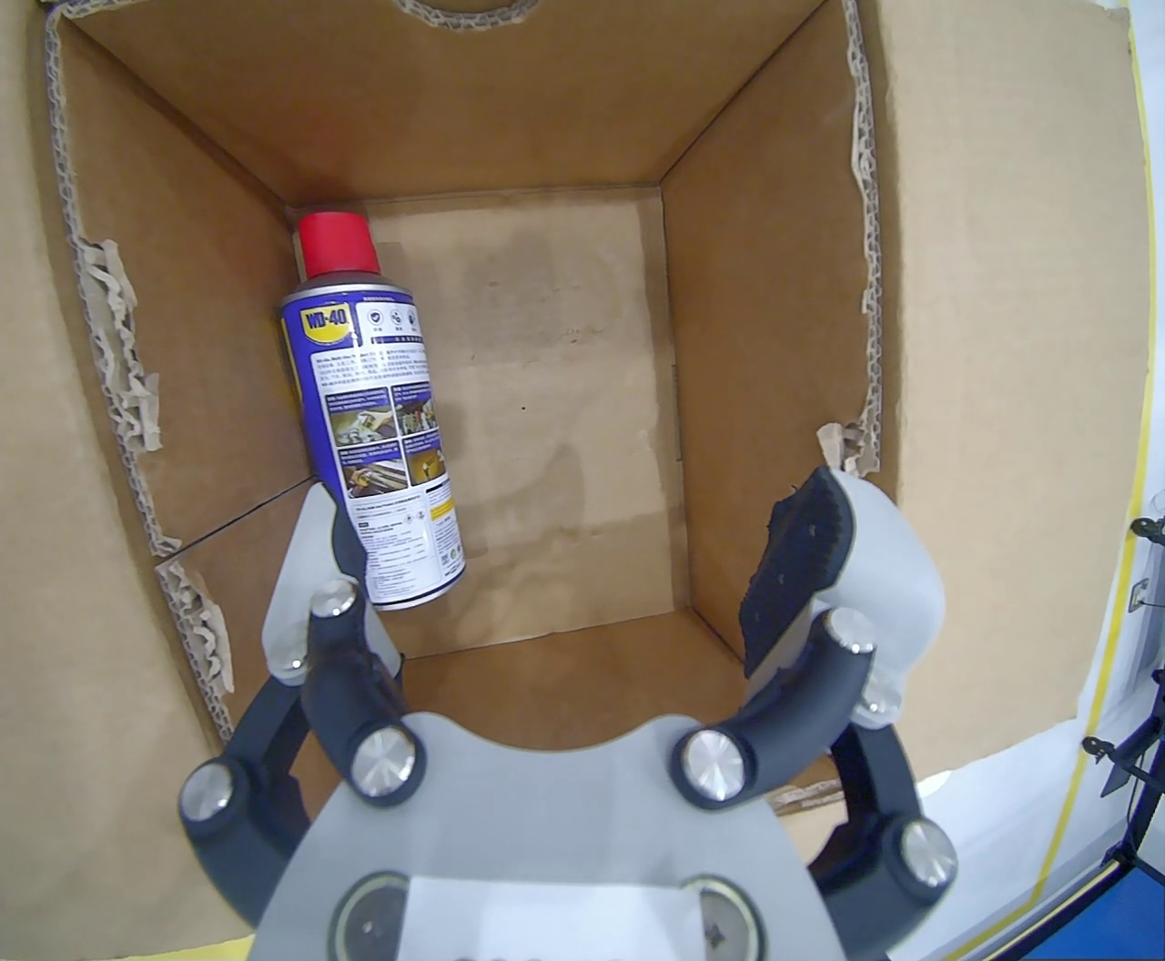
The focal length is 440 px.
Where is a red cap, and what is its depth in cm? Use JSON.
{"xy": [333, 241], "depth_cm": 19.5}
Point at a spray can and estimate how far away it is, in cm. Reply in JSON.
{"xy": [349, 328], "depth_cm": 19.0}
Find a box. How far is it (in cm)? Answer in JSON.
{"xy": [644, 228], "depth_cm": 26.4}
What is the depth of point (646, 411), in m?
0.288
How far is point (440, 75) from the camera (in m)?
0.145
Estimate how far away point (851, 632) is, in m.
0.071
